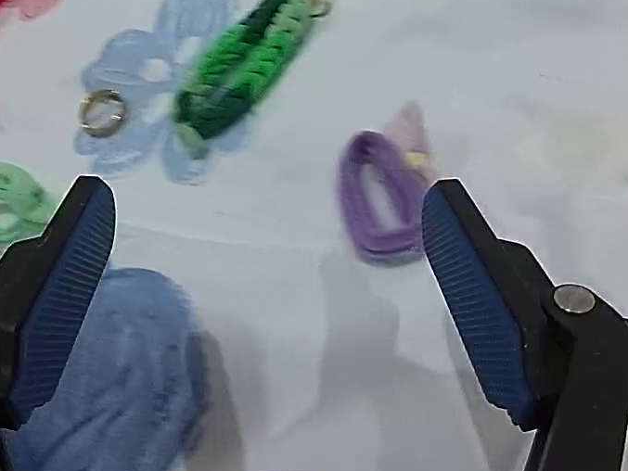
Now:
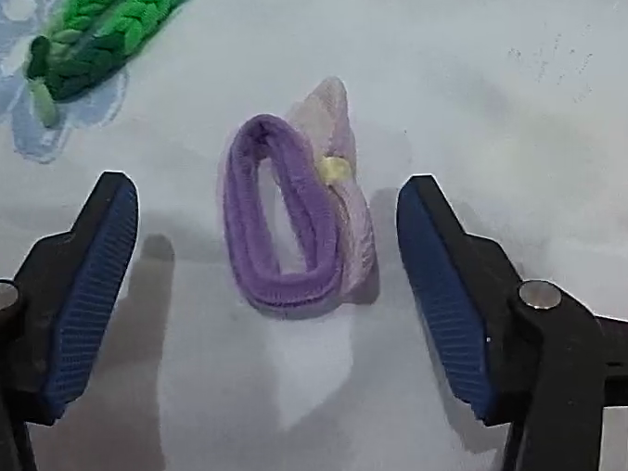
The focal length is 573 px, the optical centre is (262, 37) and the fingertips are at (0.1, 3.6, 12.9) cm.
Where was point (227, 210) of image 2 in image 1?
[342, 199]
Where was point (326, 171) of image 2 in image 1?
[412, 162]
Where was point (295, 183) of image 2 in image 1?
[392, 171]
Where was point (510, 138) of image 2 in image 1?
[541, 132]
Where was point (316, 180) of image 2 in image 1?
[407, 168]
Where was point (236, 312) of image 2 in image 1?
[355, 268]
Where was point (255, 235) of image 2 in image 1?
[365, 214]
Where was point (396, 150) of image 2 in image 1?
[459, 147]
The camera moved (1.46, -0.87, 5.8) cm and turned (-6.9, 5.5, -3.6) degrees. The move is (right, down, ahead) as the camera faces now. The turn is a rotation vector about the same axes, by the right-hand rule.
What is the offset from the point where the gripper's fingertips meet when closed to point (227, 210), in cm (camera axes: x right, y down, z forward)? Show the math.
Match in image 1: (342, 199)
Lens distortion: small
Corrected for the turn = (342, 199) rotated by (6.9, -5.5, 3.6) degrees = (277, 128)
Shift in y = 128 - 210 = -82 px
Pixels from centre = 128 - 37 = 91 px
Depth = (focal length · move down - pixels from centre · move ahead) / shift = (573 · (-0.87) - 91 · 5.8) / (-82) = (-498.51 - 527.8) / (-82) = -1026.31 / (-82) = 12.5 cm
Right of the camera ≈ -0.8 cm
Down from the camera ≈ 4.0 cm
From the fingertips = (right, down, depth) - fingertips = (-0.8, 4.0, 12.5) - (0.1, 3.6, 12.9) = (-0.9, 0.4, -0.4) cm
Between the fingers? yes
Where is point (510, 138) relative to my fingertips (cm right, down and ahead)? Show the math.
Match in image 1: (541, 132)
Lens distortion: too large to triangulate
Depth by eye ≈ 12.3 cm
Right of the camera ≈ 5.8 cm
Down from the camera ≈ 2.4 cm
From the fingertips = (right, down, depth) - fingertips = (5.8, 2.4, 12.3) - (0.1, 3.6, 12.9) = (5.7, -1.2, -0.6) cm
Between the fingers? no
